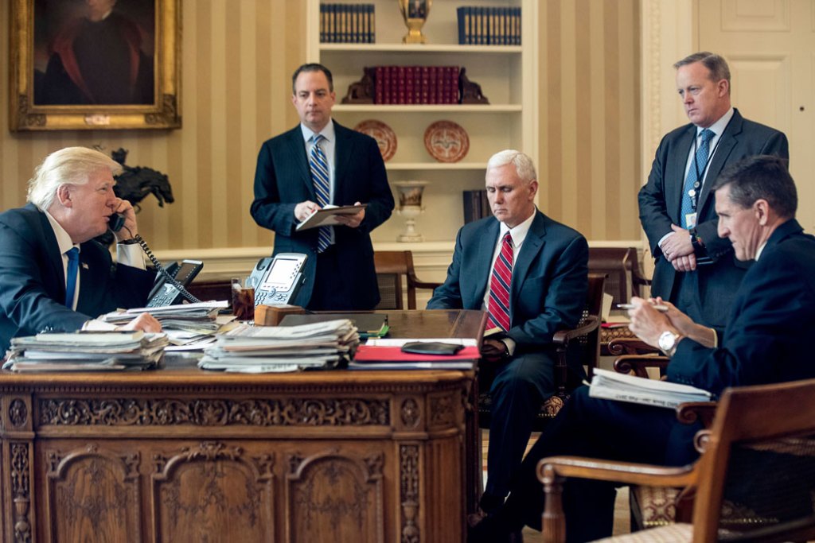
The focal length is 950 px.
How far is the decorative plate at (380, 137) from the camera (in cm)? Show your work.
Opposite edges: (360, 121), (393, 157)
Real span ≈ 29.5 cm
Span in pixels = √((393 − 360)² + (157 − 121)²) = 49 px
Depth = focal length × real span / span in pixels = 950 × 29.5 / 49 = 571.9 cm
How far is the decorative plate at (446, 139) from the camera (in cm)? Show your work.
Opposite edges: (423, 141), (470, 141)
Real span ≈ 28.6 cm
Span in pixels = 470 − 423 = 47 px
Depth = focal length × real span / span in pixels = 950 × 28.6 / 47 = 578.1 cm
